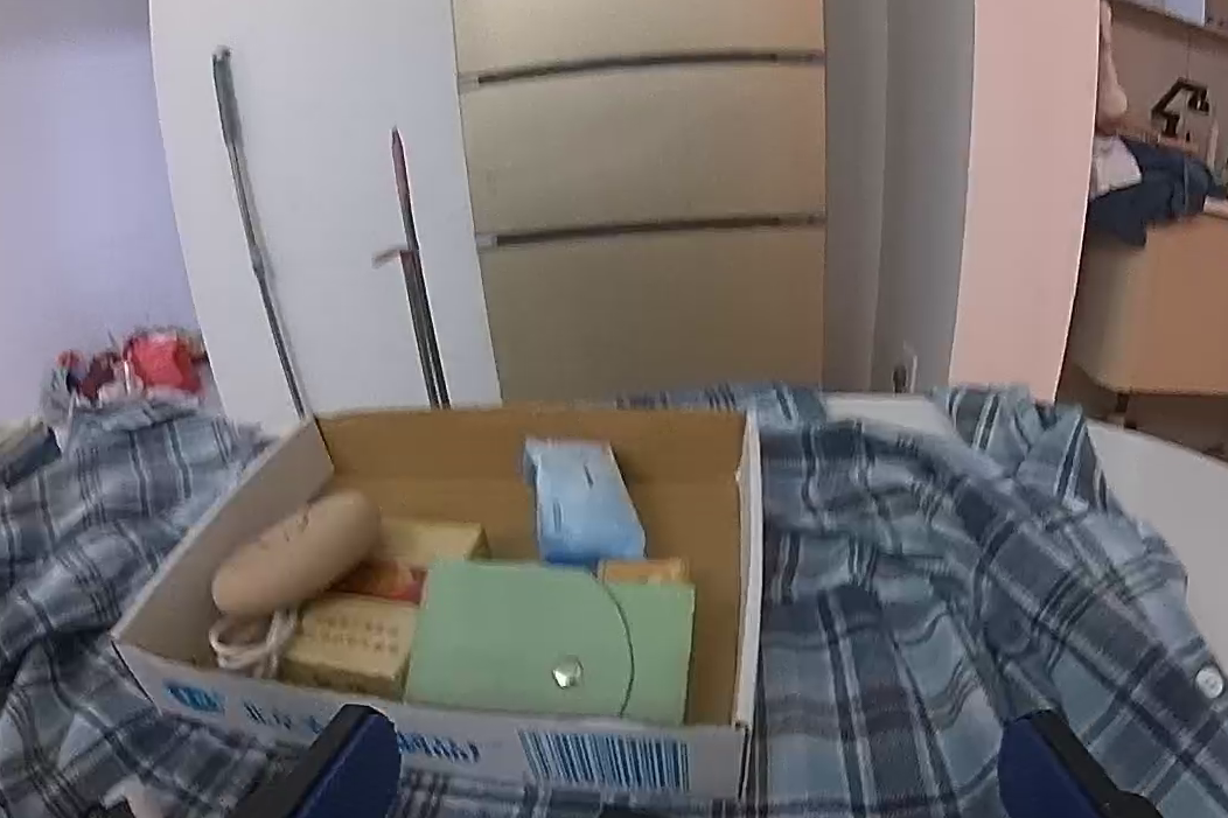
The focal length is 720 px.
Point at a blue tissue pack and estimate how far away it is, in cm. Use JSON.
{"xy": [578, 502], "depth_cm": 28.7}
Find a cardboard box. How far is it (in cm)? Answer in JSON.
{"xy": [461, 755], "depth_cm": 20.4}
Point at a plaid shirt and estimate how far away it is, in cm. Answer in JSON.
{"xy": [929, 661], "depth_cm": 25.1}
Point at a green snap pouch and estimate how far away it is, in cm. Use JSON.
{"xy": [556, 644], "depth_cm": 23.0}
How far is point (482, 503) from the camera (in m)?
0.344
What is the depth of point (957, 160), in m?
1.047
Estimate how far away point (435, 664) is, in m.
0.226
